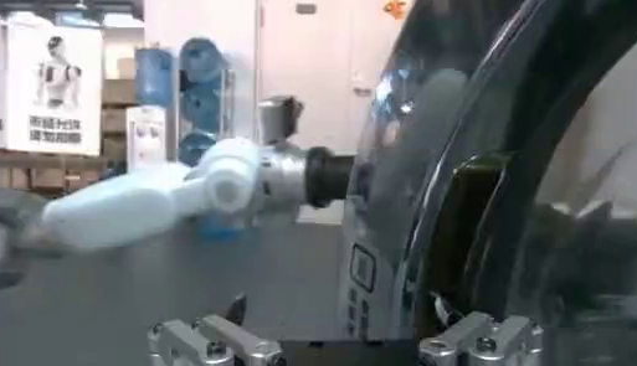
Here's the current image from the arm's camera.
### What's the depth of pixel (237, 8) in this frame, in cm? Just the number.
307.8

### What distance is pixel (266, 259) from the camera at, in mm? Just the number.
2324

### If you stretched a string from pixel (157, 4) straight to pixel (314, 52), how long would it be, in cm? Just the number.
123.7

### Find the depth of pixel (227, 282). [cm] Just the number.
194.0

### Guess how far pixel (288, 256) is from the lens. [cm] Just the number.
242.7

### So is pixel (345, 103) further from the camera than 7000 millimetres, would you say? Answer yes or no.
no

